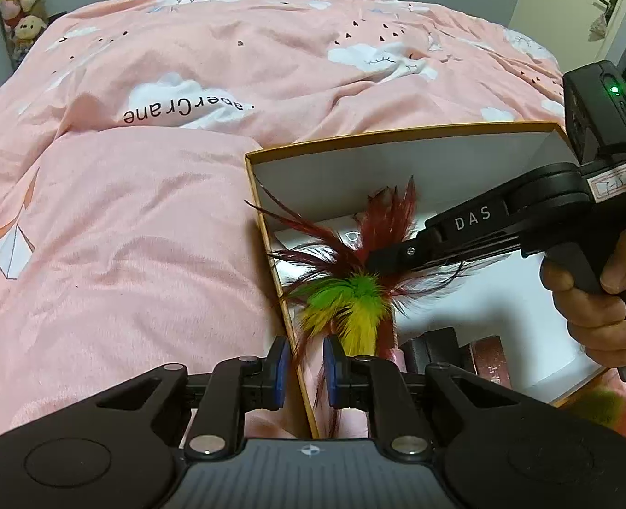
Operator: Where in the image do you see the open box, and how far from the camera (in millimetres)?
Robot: (400, 135), 238 mm
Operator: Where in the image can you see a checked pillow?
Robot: I don't see the checked pillow anywhere in the frame.
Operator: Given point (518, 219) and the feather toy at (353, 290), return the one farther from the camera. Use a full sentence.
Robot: Of point (518, 219) and the feather toy at (353, 290), the more distant from the viewpoint is the feather toy at (353, 290).
